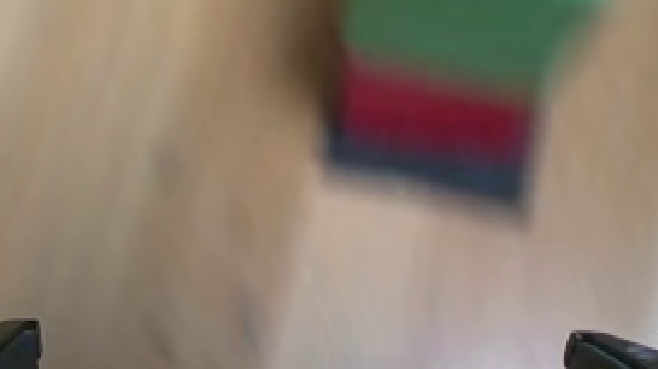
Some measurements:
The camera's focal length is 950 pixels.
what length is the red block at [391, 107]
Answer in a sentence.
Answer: The overall length of the red block at [391, 107] works out to 4.5 centimetres.
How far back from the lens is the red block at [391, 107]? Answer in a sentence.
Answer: Measured from the camera, the red block at [391, 107] is 21.1 centimetres away.
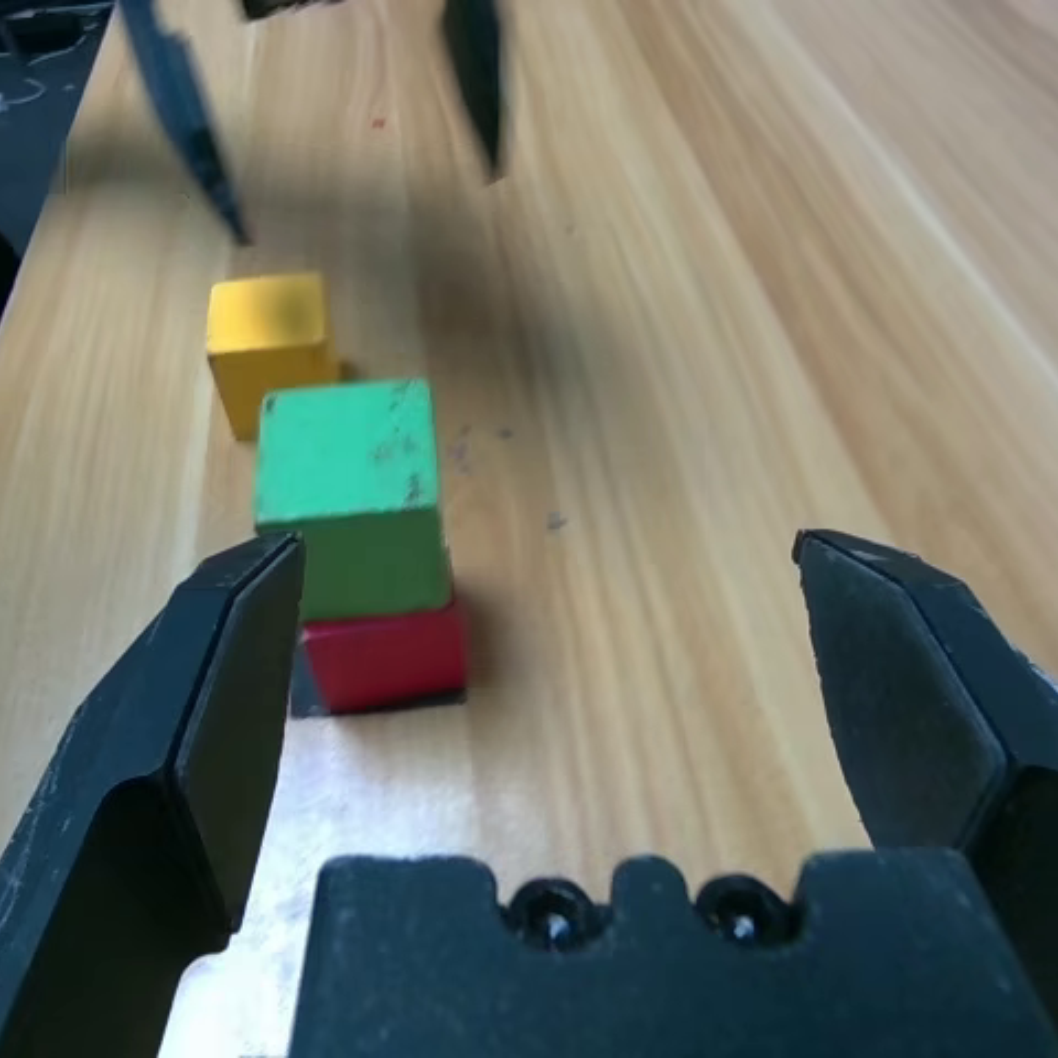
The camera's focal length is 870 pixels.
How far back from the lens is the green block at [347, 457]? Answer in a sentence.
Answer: Measured from the camera, the green block at [347, 457] is 20.0 centimetres away.
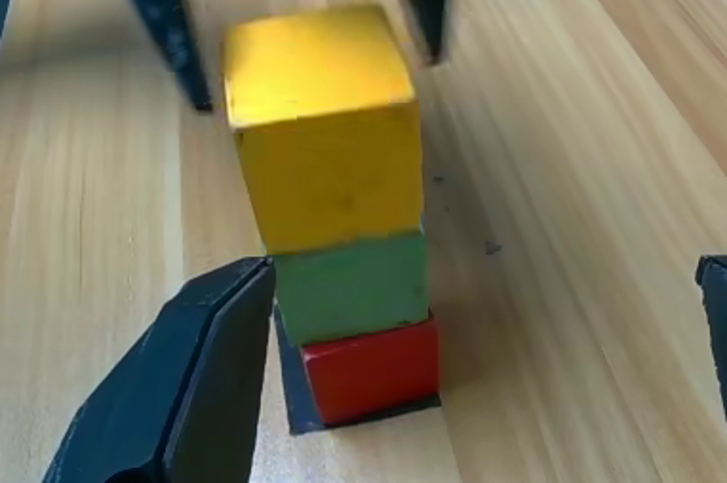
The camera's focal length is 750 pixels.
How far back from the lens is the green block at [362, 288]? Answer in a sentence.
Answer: Measured from the camera, the green block at [362, 288] is 20.2 centimetres away.
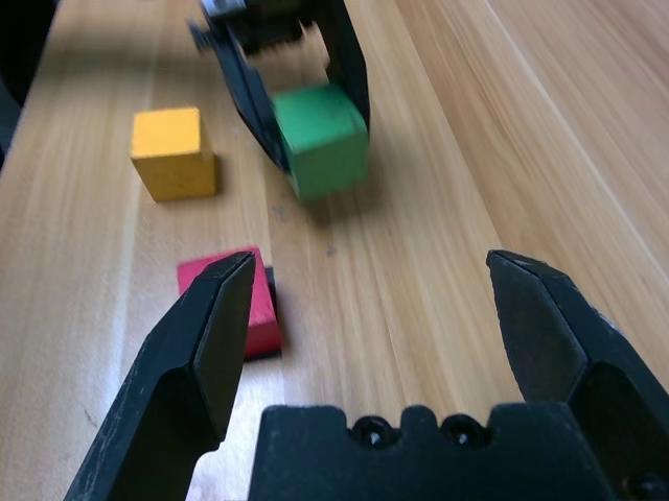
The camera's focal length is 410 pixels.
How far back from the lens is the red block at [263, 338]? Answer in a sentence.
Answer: Measured from the camera, the red block at [263, 338] is 19.8 centimetres away.
